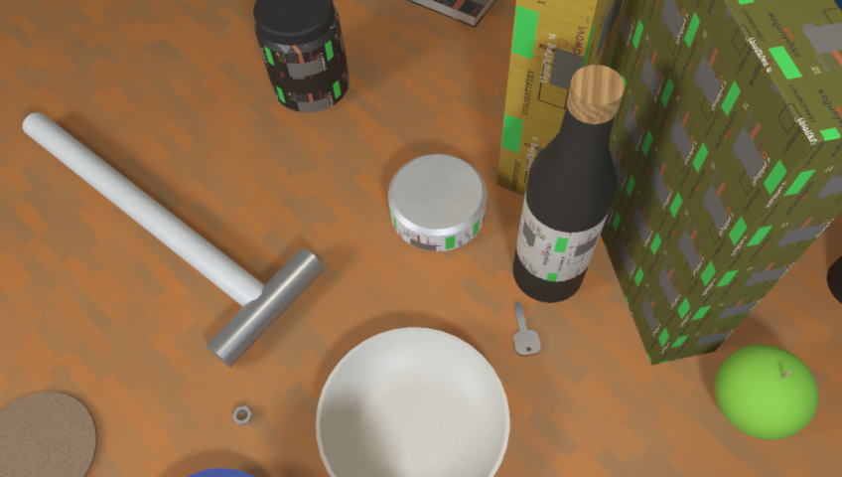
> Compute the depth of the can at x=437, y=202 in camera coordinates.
60.2 centimetres
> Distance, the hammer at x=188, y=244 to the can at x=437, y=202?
21.4 centimetres
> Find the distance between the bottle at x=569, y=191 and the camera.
45.9 centimetres
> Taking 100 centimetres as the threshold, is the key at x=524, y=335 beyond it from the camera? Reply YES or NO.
NO
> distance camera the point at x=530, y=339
57.1 centimetres
